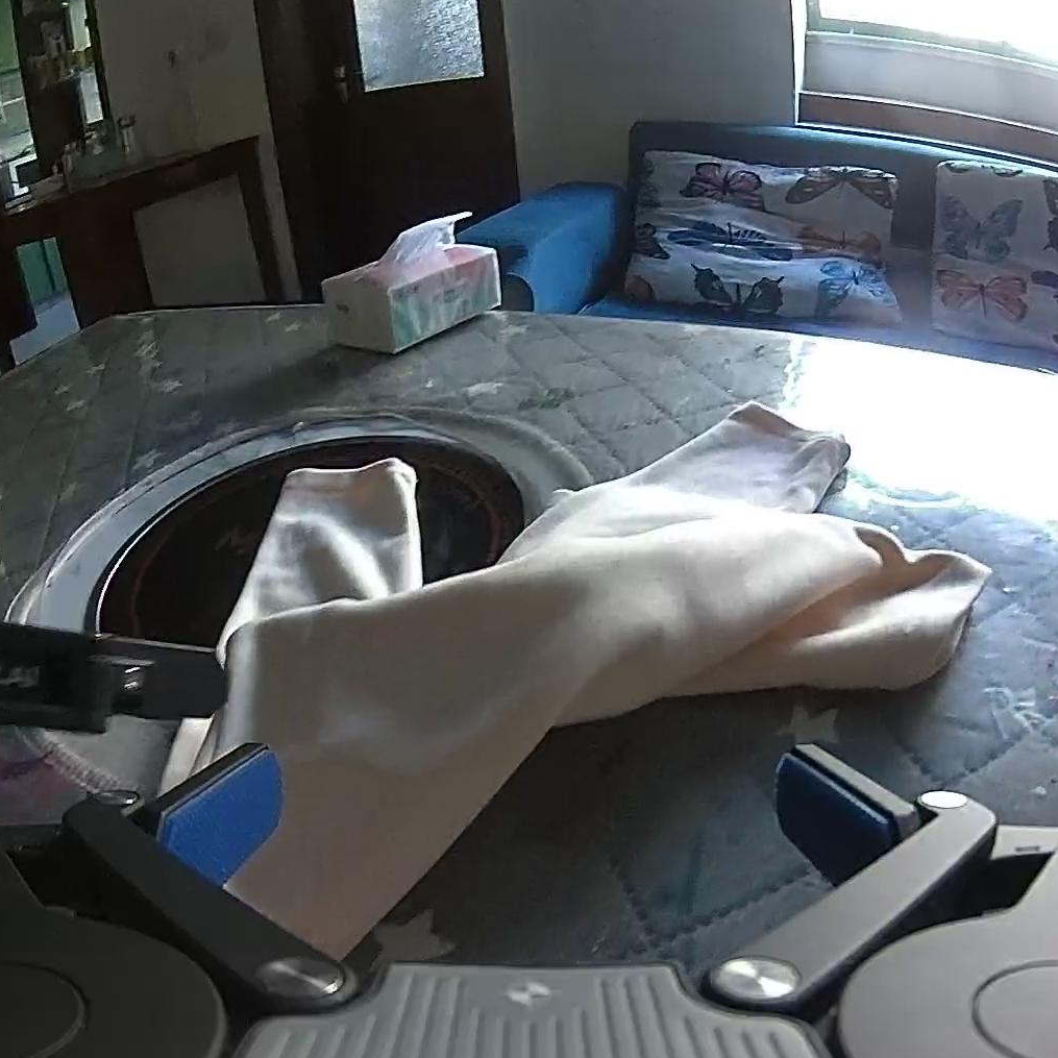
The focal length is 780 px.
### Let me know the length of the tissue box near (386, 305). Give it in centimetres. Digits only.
14.7

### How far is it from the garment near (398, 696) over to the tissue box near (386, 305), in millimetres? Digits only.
427

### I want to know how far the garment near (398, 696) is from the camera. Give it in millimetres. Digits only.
201

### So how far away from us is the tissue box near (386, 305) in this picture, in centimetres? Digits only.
55.4

